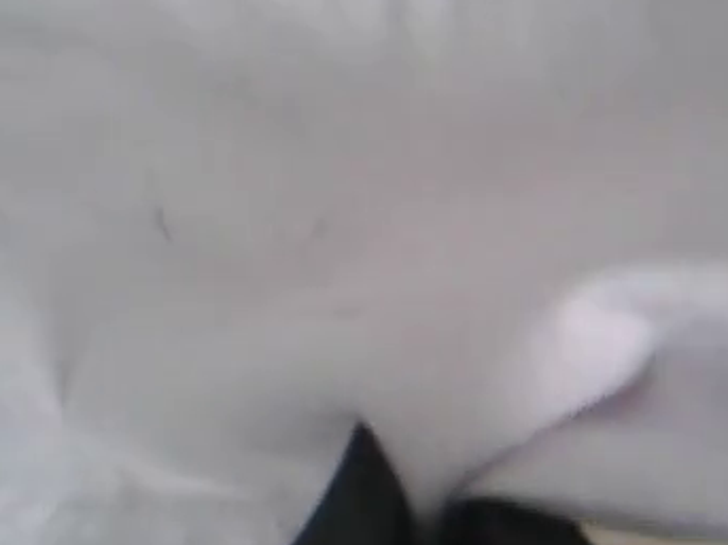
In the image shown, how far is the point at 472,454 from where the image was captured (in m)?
0.10

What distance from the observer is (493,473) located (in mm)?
101

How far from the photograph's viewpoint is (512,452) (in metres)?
0.11

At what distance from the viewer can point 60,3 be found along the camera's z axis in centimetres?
22.9

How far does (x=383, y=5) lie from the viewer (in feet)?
0.55

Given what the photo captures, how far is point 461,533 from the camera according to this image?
0.317ft
